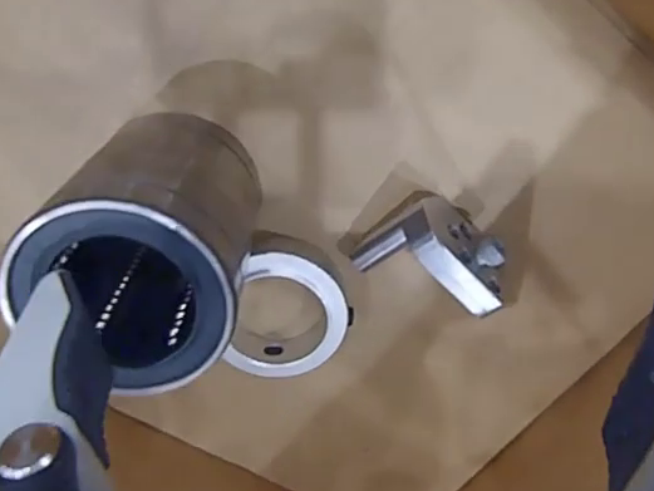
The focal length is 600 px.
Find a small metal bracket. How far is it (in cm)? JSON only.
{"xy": [441, 256], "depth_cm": 18.2}
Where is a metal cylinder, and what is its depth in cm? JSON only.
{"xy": [162, 210], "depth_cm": 12.4}
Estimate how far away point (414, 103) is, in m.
0.19
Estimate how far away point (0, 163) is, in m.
0.19
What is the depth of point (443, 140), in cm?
19.2
